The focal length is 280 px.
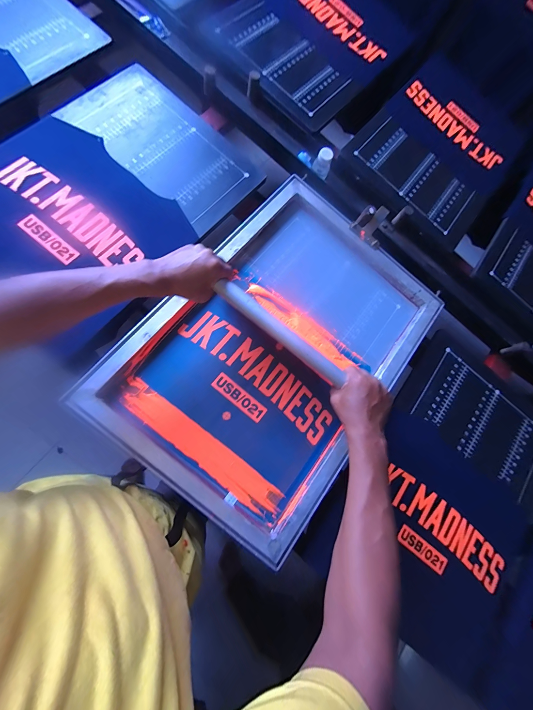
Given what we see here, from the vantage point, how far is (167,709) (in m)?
0.194

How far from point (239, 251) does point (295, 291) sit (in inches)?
5.83

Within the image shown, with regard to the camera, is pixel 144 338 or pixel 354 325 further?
pixel 354 325

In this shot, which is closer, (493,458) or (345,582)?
(345,582)

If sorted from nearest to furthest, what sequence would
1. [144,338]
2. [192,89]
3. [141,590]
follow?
[141,590] → [144,338] → [192,89]

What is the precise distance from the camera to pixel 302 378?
1.892ft

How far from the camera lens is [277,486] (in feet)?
1.730

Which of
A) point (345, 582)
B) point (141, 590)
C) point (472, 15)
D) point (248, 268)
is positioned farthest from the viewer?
point (472, 15)

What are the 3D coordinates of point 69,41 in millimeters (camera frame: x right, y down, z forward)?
(-428, -679, 604)

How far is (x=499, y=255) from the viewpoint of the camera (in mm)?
755

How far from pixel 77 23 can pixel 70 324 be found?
781 millimetres

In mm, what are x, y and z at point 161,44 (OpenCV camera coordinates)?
(-249, -736, 661)

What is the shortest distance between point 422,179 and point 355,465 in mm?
782

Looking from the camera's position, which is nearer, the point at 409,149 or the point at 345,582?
the point at 345,582

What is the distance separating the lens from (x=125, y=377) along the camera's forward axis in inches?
20.03

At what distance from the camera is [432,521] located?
1.866 feet

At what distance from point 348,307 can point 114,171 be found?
0.577 metres

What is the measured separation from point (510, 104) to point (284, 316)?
4.766 feet

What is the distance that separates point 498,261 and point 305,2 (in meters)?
0.905

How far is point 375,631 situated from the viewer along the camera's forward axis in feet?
0.900

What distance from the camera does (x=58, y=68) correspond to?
598 millimetres

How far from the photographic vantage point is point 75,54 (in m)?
0.603

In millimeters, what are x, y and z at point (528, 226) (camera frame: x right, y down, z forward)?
(746, -366, 793)
